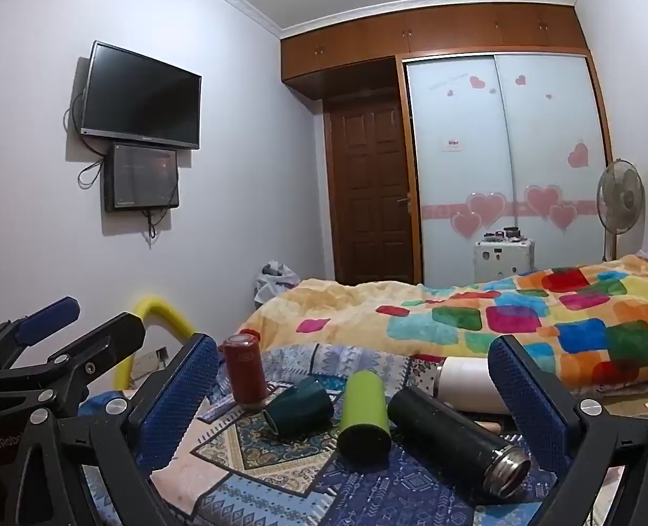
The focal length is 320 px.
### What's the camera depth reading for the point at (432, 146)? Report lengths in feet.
about 6.9 feet

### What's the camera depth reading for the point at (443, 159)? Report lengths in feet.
about 6.9 feet

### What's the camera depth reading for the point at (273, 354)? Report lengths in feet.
about 2.8 feet

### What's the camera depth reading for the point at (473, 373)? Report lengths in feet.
about 1.3 feet

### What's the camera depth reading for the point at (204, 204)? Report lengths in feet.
about 5.7 feet

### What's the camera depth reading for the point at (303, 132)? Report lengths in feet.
about 9.3 feet

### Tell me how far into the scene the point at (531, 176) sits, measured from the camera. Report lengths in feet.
about 6.0 feet

